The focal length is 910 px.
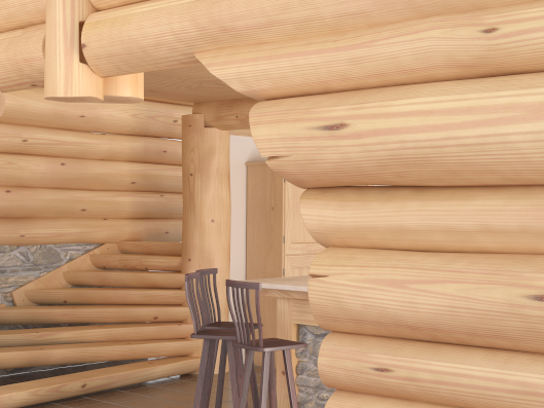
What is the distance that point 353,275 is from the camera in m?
4.66

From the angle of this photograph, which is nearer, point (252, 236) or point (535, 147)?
point (535, 147)

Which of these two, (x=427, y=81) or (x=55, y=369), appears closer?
(x=427, y=81)

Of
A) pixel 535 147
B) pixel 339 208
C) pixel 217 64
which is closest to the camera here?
pixel 535 147

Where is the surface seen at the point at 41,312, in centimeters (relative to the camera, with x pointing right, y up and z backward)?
(-245, -116, -970)

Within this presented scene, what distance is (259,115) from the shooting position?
5.10 meters

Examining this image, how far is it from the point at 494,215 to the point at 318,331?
9.79ft

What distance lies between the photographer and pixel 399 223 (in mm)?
4599

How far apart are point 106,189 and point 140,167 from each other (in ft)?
1.78

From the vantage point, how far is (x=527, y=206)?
4.17m

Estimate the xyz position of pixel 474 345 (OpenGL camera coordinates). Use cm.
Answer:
(98, -68, -438)

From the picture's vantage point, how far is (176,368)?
31.9 feet

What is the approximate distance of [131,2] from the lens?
20.1 feet

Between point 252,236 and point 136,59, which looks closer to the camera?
point 136,59

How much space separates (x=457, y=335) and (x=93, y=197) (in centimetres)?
703

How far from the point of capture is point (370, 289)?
15.0 ft

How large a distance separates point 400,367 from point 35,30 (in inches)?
150

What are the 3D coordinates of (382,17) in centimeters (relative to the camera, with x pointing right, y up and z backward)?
(56, 95, -468)

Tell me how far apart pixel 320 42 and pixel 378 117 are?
64cm

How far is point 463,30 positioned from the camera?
14.2 ft

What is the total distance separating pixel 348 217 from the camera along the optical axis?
189 inches

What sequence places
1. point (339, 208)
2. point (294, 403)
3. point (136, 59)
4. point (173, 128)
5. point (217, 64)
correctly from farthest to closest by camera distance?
1. point (173, 128)
2. point (294, 403)
3. point (136, 59)
4. point (217, 64)
5. point (339, 208)

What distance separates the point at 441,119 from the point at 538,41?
1.81 ft
